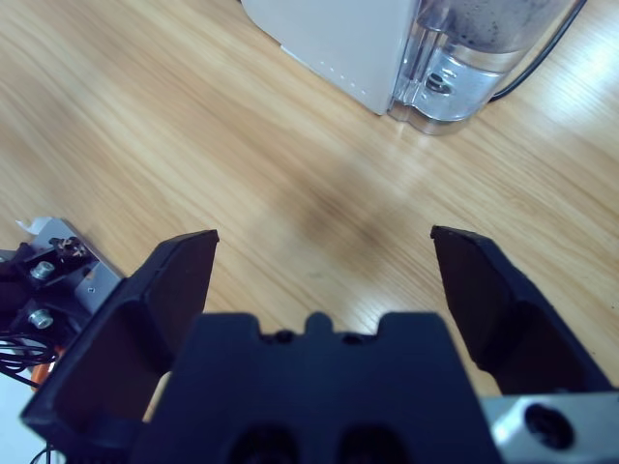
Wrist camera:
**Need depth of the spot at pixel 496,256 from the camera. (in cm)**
About 8.6 cm from the camera.

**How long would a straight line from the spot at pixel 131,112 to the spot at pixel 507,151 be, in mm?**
Just about 361 mm.

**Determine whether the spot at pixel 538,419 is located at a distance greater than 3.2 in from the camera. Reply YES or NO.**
NO

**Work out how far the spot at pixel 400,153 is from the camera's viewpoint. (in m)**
Maybe 0.260 m.

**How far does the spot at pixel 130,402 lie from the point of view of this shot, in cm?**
7.1 cm.

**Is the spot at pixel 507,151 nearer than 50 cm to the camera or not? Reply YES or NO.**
YES

